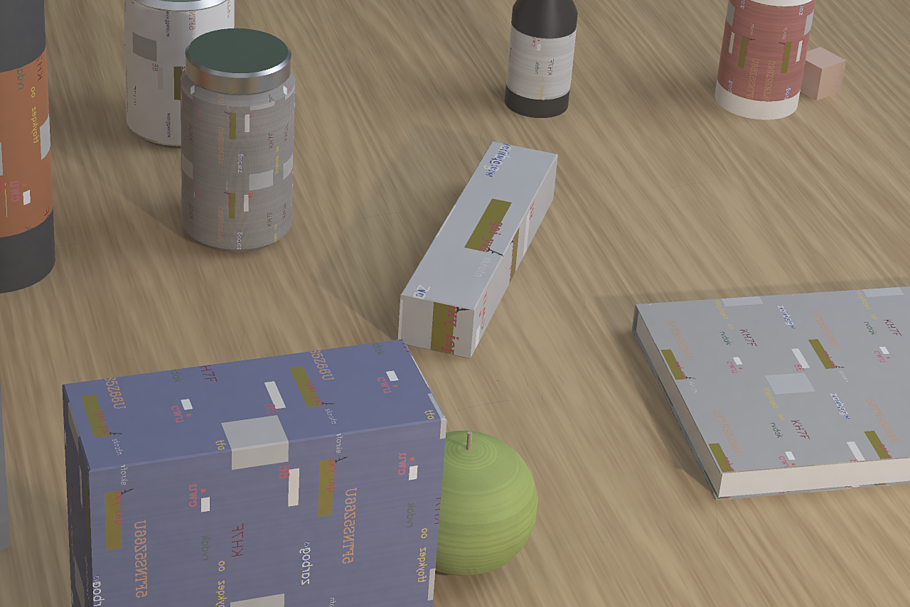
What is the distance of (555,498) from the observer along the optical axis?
1.186 meters

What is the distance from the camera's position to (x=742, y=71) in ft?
5.108

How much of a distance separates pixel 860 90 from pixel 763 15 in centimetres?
13.4

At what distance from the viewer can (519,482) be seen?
3.606 ft

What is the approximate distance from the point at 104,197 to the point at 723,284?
0.408 meters

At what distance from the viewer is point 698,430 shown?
121.5cm

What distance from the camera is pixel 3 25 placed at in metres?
1.225

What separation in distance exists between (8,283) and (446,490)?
0.370 meters

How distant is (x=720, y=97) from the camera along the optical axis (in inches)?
62.37

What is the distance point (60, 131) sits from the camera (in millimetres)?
1491

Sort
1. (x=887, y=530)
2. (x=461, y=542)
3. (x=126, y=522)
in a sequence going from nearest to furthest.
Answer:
(x=126, y=522) < (x=461, y=542) < (x=887, y=530)

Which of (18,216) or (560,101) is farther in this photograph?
(560,101)

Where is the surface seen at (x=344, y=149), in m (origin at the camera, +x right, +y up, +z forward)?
(-0.077, 0.107, 1.496)

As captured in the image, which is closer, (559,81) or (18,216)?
(18,216)

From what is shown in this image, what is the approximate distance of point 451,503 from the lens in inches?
42.66

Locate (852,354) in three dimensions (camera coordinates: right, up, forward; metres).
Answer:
(0.237, -0.030, 1.288)

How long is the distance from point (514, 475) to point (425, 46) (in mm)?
610
